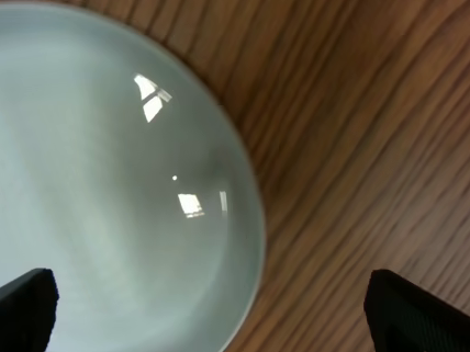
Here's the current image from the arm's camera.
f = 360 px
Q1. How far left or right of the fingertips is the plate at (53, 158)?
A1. left by 7.1 cm

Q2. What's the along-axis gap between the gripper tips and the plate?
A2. 7.8 cm

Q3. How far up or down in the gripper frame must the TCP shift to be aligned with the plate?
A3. up by 0.4 cm

